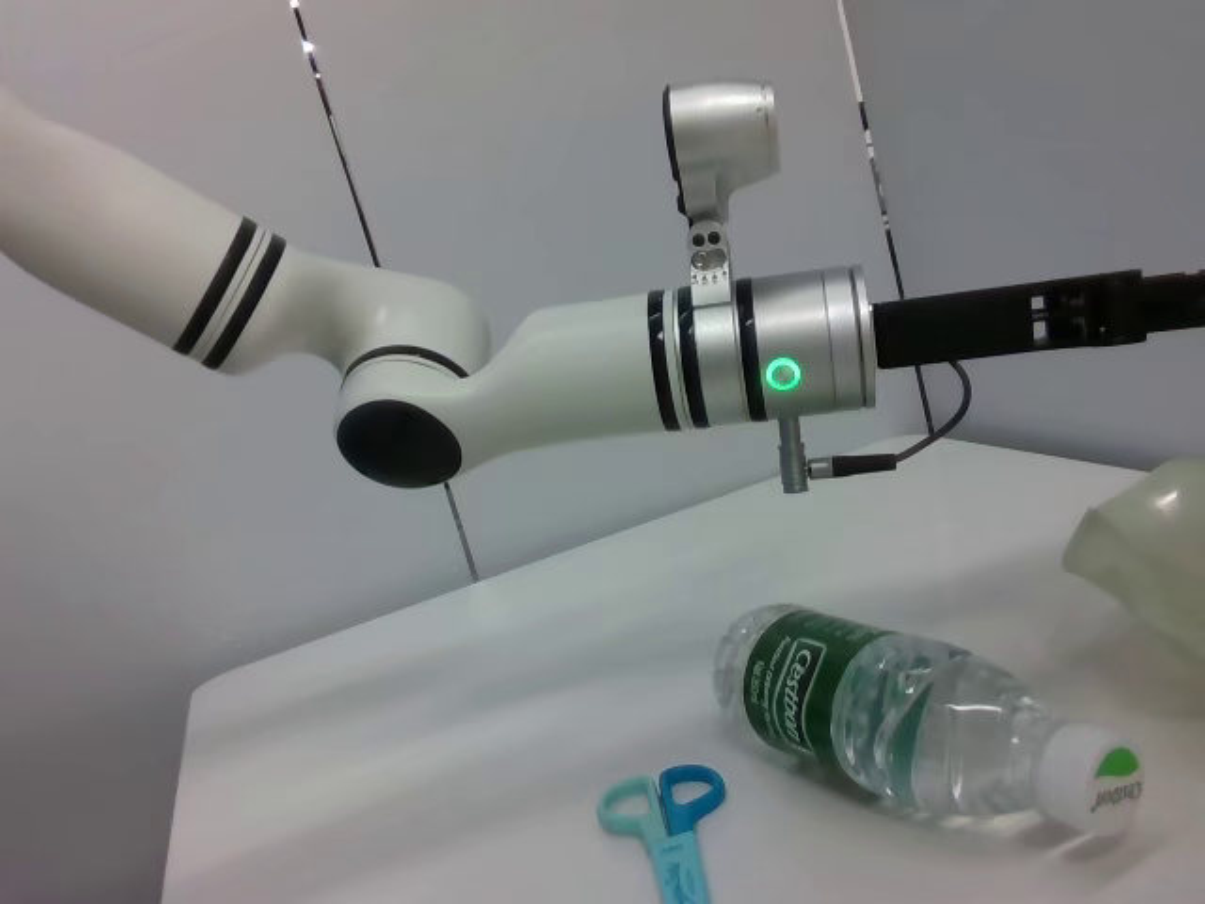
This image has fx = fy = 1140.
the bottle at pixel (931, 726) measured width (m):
0.059
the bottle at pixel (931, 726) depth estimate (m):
0.393
